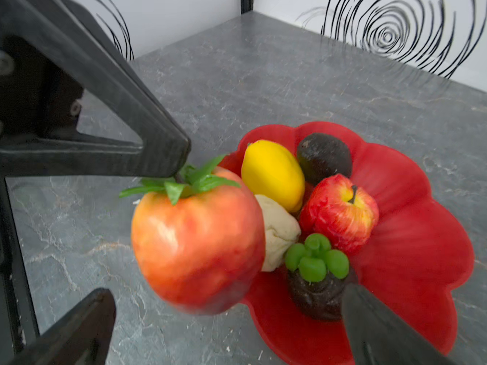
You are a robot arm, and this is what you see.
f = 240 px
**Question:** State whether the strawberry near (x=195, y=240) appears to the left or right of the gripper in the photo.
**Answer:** left

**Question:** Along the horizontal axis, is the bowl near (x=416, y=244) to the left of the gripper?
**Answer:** no

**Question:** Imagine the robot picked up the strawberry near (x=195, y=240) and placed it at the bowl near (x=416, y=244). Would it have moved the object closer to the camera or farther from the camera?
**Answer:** farther

